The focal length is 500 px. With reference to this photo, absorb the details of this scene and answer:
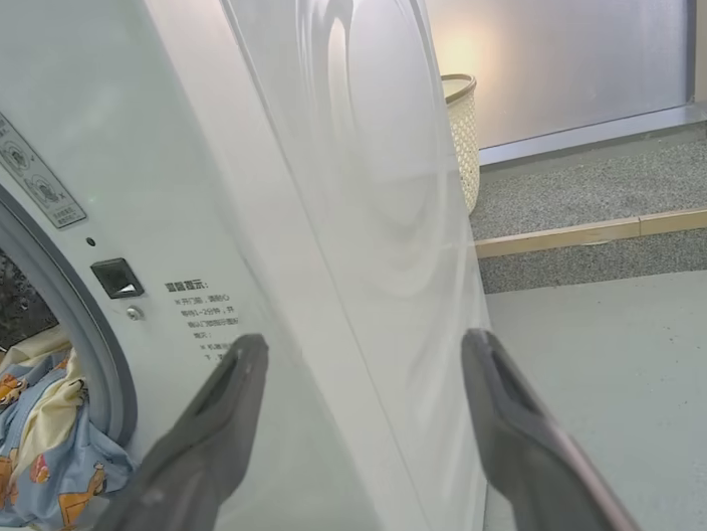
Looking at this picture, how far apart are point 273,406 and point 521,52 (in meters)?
1.05

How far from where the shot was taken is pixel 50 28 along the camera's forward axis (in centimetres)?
17.6

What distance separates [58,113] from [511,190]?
3.255 ft

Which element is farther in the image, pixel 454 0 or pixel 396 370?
pixel 454 0

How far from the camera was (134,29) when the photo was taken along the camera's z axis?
16.9cm

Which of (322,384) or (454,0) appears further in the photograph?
(454,0)

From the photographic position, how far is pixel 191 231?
20.8 cm

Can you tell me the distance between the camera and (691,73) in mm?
1010

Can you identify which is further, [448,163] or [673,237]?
[673,237]

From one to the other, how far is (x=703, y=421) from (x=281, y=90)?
2.198 ft

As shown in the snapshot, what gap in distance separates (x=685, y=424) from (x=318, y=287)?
1.977 feet

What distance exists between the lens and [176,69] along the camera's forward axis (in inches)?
6.89

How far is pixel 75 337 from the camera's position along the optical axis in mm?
299

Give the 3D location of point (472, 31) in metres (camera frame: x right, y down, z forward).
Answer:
(0.257, -0.504, 1.067)

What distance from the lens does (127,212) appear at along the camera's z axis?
0.698 feet

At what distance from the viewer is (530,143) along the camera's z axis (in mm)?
1122

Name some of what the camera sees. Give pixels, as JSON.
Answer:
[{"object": "woven bin", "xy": [463, 137]}]

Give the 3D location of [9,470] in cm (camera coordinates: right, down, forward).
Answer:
(-25.0, 14.9, 35.4)
